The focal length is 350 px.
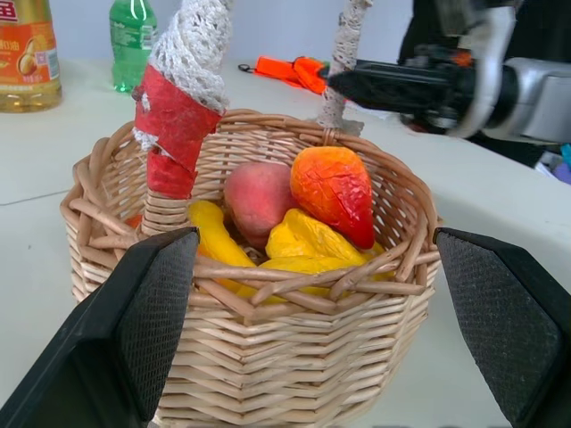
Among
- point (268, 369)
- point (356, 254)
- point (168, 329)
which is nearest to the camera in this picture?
point (168, 329)

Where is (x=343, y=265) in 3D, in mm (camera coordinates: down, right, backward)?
(26, 30, -186)

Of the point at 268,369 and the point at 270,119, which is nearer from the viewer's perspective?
the point at 268,369

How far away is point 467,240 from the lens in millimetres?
87

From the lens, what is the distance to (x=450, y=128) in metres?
0.249

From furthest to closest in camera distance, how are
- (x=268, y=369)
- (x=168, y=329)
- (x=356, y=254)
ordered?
(x=356, y=254)
(x=268, y=369)
(x=168, y=329)

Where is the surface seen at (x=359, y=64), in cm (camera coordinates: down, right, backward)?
(-10.4, 5.0, -24.0)

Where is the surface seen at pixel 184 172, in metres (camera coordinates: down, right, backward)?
(-0.014, -0.031, -0.109)

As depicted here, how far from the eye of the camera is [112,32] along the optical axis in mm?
476

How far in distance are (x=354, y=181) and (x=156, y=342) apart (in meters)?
0.165

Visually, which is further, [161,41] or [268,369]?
[268,369]

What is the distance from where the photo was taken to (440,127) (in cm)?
24.7

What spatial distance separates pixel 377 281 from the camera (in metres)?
0.134

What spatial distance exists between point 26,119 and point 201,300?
41.3 centimetres

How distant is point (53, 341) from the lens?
57 mm

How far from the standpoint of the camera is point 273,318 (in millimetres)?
123

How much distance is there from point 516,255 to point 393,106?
0.614 ft

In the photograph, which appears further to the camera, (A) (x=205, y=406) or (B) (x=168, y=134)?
(A) (x=205, y=406)

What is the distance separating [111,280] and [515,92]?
0.262 metres

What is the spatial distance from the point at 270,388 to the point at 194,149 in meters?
0.100

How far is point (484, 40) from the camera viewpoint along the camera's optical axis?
0.225 m

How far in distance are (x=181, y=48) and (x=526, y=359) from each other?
0.106m

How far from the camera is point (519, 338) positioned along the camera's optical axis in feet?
0.213
